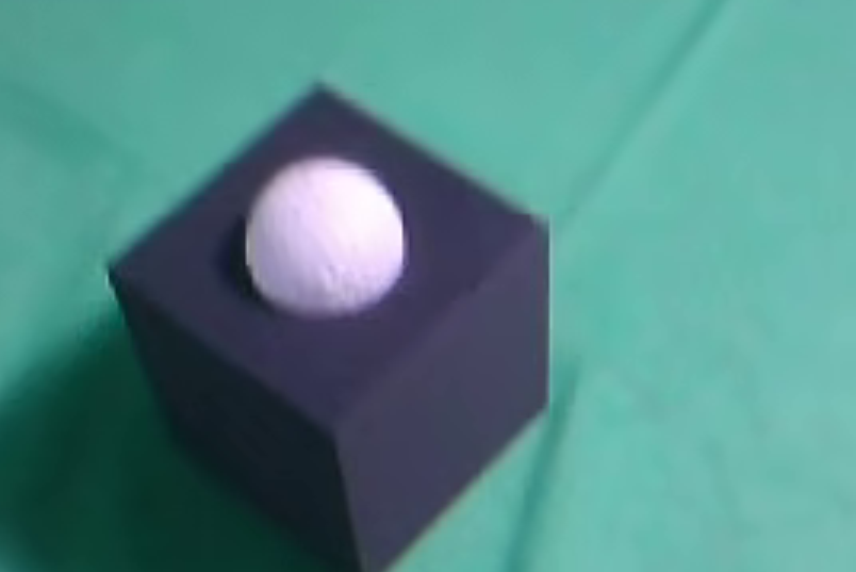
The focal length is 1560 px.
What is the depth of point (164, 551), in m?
0.460
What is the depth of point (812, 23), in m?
0.557
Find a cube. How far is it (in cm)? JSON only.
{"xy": [378, 413], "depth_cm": 38.6}
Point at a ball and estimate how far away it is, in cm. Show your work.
Position in the image: (321, 238)
Opposite edges: (324, 158), (324, 317)
Apparent span = 317 - 158 = 159 px
Physical span ~ 4.0 cm
Distance from the camera = focal length * physical span / apparent span = 1560 * 4.0 / 159 = 39.2 cm
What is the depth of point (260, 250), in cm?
38.9
